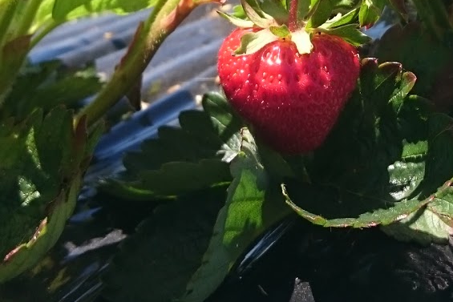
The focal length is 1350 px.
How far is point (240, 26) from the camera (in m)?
0.36
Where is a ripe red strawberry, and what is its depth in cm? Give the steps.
Pixel: (289, 87)
Endpoints: (221, 83), (350, 91)
Apparent size = sqrt((350 - 221)^2 + (91 - 83)^2) = 129 px
True size ≈ 3.3 cm
Depth = focal length * true size / apparent size = 1350 * 3.3 / 129 = 34.5 cm
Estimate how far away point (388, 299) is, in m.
0.36
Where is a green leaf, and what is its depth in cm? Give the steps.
Pixel: (380, 156)
Endpoints: (307, 219), (433, 110)
Apparent size = sqrt((433 - 307)^2 + (219 - 110)^2) = 167 px
True size ≈ 4.4 cm
Depth = focal length * true size / apparent size = 1350 * 4.4 / 167 = 35.6 cm
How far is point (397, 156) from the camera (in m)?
0.36
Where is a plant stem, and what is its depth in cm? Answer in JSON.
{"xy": [153, 36], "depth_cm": 39.9}
